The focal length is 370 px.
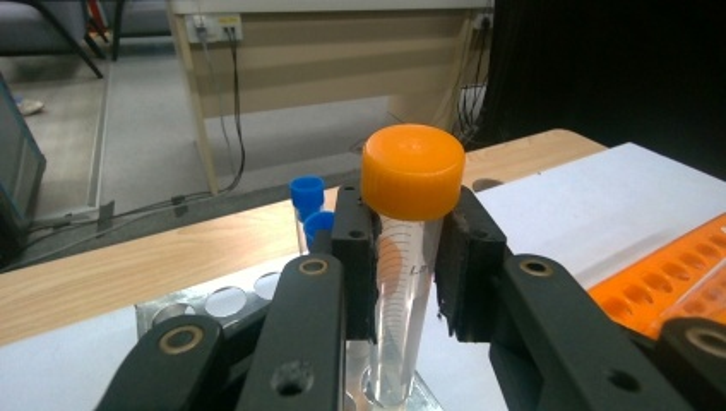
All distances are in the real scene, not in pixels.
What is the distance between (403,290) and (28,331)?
309 mm

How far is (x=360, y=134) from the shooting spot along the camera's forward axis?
210.4 centimetres

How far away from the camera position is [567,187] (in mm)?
418

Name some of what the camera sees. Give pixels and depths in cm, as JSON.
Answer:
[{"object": "orange-capped tube", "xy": [403, 283], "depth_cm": 9.1}]

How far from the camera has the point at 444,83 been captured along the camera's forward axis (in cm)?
178.2

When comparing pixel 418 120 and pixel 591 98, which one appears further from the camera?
pixel 418 120

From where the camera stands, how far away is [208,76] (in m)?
1.304

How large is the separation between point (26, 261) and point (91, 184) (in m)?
0.473

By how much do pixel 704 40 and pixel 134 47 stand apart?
4.197 meters

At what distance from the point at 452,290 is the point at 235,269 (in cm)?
27.0

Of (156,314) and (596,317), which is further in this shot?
(156,314)

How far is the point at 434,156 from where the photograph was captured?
0.083 m

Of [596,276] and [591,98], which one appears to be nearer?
[596,276]

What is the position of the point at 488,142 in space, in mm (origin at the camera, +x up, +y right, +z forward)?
(249, 502, 1476)

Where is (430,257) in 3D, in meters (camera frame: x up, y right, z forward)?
(-0.013, 0.016, 0.090)

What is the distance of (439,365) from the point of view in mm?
235

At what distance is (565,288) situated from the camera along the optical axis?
0.067 metres

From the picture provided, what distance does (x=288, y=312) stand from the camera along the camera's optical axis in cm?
6.1
